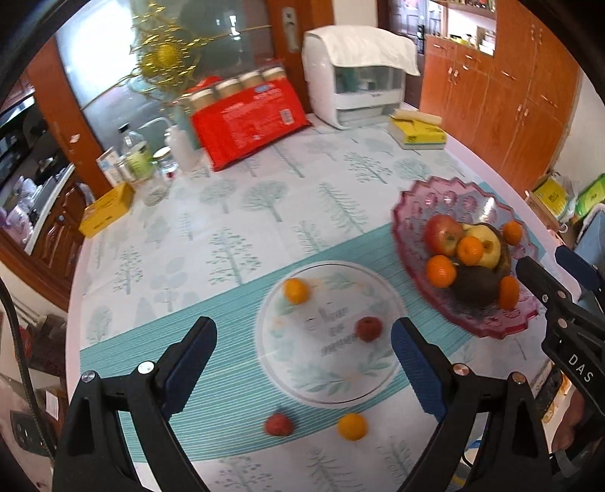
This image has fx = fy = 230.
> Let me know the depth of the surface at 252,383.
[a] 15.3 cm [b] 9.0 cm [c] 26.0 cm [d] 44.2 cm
c
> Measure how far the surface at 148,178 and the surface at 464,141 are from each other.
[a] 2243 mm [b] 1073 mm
a
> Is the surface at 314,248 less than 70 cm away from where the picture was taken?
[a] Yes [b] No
a
